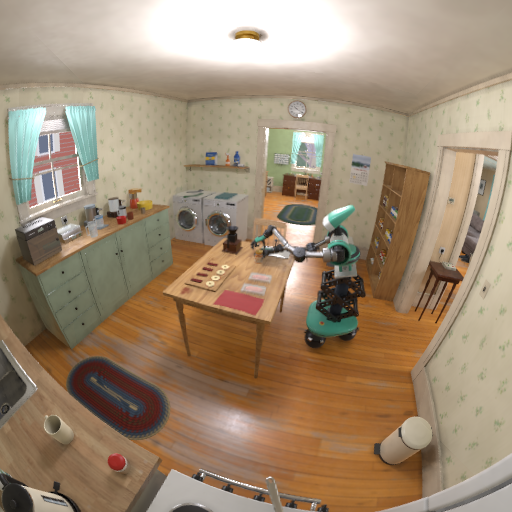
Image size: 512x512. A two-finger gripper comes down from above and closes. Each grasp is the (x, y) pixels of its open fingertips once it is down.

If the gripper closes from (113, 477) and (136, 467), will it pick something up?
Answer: No

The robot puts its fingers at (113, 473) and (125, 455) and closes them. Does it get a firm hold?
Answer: Yes

